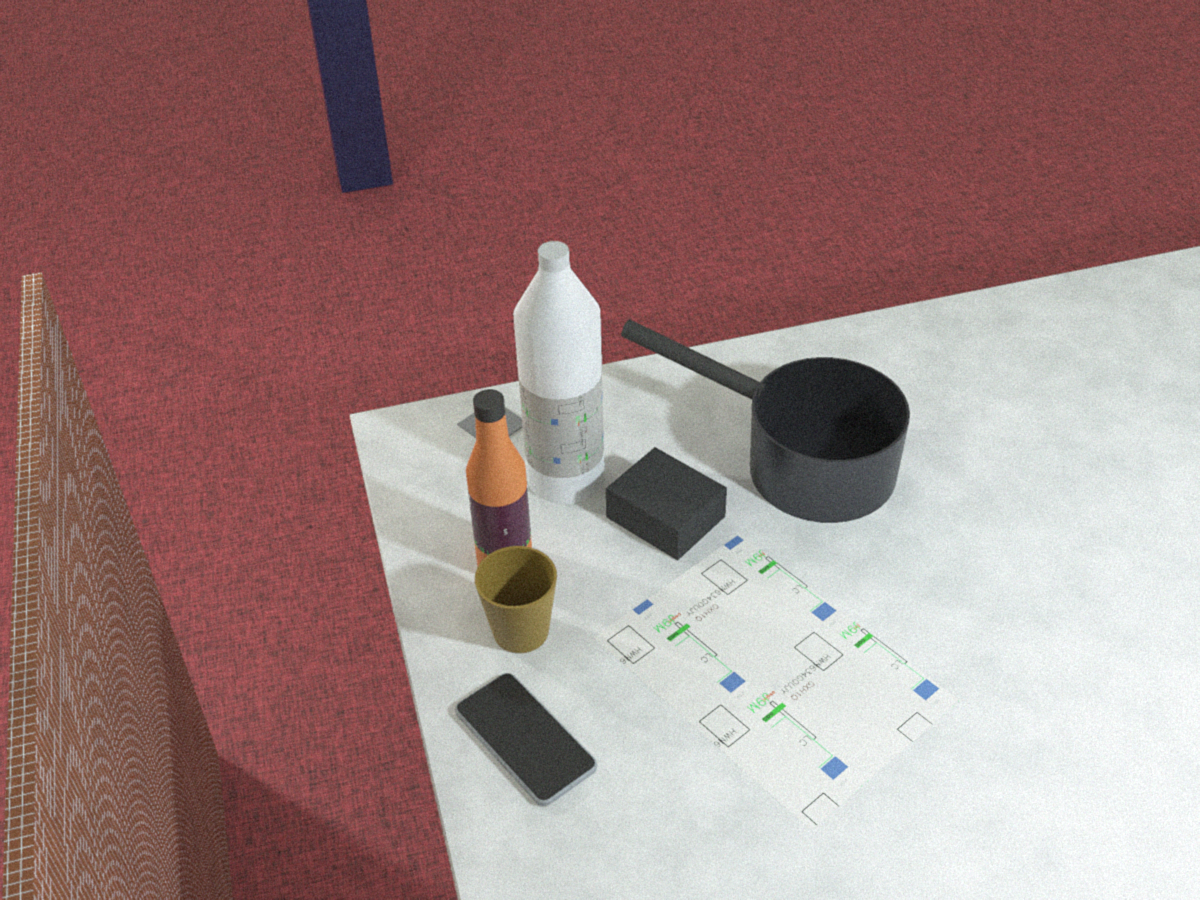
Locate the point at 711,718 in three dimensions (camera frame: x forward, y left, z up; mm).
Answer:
(1350, -107, -257)

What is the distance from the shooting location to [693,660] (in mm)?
1400

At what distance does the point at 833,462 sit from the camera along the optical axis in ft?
4.804

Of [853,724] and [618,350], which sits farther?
[618,350]

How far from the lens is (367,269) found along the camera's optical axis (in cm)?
290.3

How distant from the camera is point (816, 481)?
1488mm

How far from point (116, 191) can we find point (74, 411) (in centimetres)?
182.5

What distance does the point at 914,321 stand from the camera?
177.9 centimetres

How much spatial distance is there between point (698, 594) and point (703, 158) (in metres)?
1.902

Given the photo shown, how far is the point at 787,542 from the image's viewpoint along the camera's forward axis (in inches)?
59.53

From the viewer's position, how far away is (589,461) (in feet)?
5.021

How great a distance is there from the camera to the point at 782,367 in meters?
1.574

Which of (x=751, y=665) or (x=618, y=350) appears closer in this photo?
(x=751, y=665)

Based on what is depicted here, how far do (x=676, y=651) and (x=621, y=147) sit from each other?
6.624 feet

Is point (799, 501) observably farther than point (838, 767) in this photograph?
Yes

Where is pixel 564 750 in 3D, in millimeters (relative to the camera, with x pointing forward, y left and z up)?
(1318, 33, -281)

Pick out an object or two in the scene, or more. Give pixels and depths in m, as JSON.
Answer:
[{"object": "cup", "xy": [517, 586], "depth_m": 1.429}, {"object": "phone", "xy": [526, 739], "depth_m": 1.328}]

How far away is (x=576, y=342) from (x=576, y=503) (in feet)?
0.743
